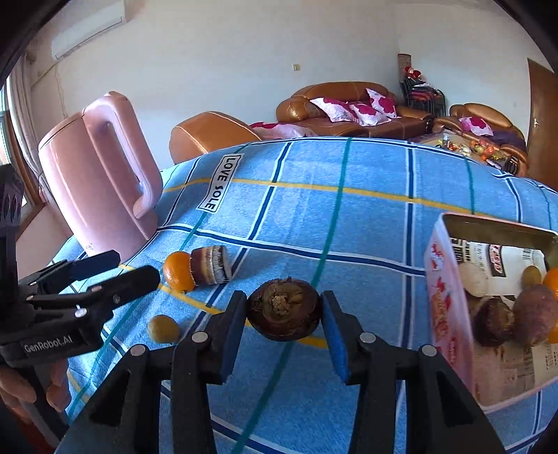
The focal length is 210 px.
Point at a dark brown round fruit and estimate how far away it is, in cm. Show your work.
Pixel: (283, 308)
Edges: (283, 278), (283, 341)
Size in the image = 341 − 278 = 63 px
Physical size ≈ 3.4 cm
Distance = focal length × physical size ÷ size in the image = 210 × 3.4 ÷ 63 = 11.3 cm
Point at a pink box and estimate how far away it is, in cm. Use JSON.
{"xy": [450, 307], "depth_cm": 9.6}
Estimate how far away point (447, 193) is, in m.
0.177
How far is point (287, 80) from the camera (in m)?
1.985
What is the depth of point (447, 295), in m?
0.104
